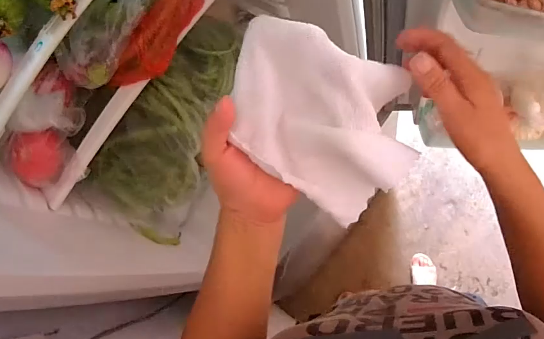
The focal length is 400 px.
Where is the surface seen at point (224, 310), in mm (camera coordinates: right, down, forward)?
(-46, 132, 355)

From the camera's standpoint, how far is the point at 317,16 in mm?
561

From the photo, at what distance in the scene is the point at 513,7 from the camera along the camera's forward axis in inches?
10.61

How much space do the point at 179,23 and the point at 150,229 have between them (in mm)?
331

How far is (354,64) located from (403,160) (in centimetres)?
8.1

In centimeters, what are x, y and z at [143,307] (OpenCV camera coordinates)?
(-21.8, 22.5, 60.5)

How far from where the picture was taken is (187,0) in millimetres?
420

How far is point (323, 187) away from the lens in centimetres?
31.0

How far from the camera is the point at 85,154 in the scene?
0.45m

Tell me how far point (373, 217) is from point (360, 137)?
1.21 metres

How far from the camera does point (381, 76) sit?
0.29 m

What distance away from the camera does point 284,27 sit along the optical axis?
280 millimetres

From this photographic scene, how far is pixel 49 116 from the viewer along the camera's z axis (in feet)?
1.26

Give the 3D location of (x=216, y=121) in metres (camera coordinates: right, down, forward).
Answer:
(-0.041, -0.036, 0.290)

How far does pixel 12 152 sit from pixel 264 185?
0.32 m

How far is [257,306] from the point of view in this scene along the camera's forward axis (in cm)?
35.8

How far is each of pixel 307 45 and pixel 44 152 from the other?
12.73 inches
